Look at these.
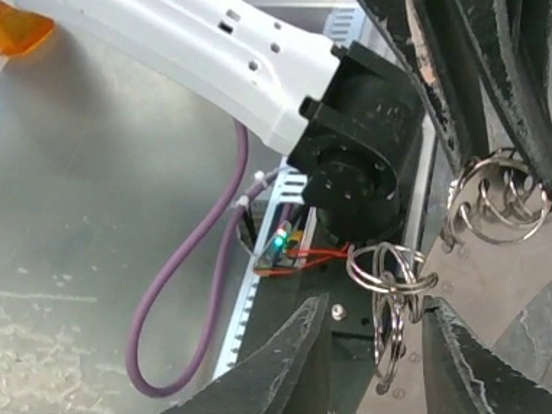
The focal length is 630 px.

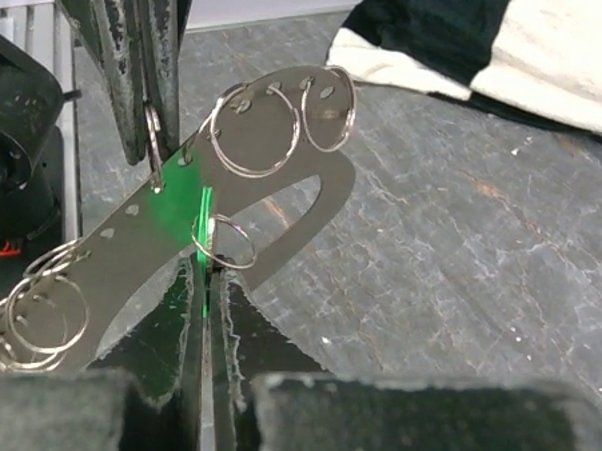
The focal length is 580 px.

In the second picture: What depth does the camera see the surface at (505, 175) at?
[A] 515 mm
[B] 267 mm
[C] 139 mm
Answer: A
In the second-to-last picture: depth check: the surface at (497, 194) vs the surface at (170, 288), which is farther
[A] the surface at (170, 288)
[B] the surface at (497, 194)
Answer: A
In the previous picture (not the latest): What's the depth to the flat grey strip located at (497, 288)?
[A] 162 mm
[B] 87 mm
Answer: A
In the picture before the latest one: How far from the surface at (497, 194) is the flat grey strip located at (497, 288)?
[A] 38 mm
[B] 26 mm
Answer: B
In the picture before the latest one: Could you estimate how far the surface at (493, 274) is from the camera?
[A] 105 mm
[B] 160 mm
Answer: B
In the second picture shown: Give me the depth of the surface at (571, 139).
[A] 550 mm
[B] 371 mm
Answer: A
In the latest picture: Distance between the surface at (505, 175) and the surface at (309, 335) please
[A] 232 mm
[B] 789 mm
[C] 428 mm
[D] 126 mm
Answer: A
